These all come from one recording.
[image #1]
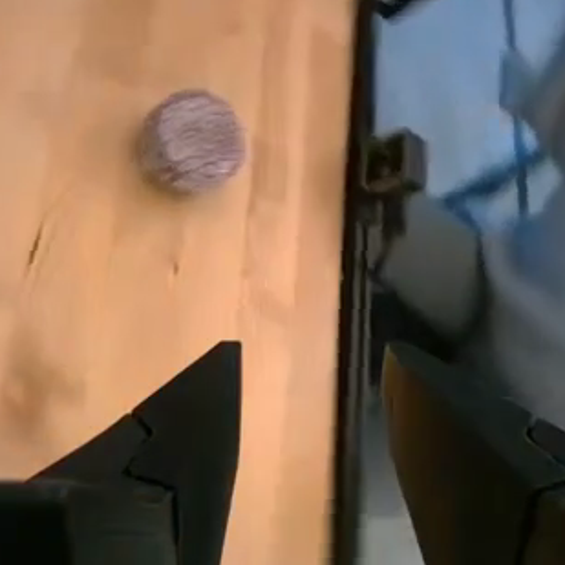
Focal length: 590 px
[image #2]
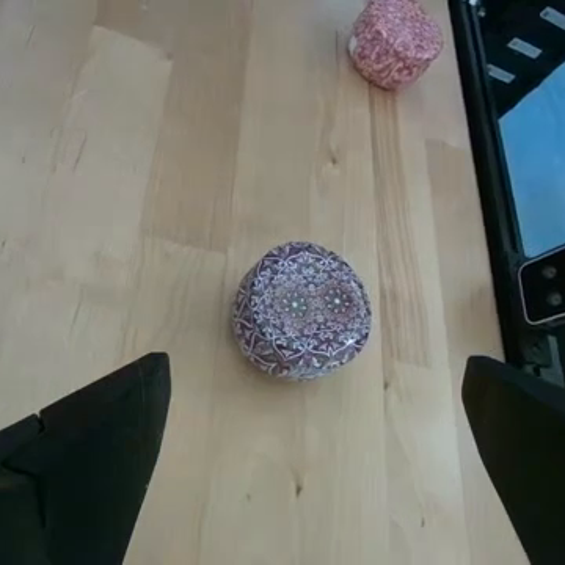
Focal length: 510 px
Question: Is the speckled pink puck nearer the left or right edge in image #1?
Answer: left

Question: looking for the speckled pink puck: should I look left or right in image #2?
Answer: right

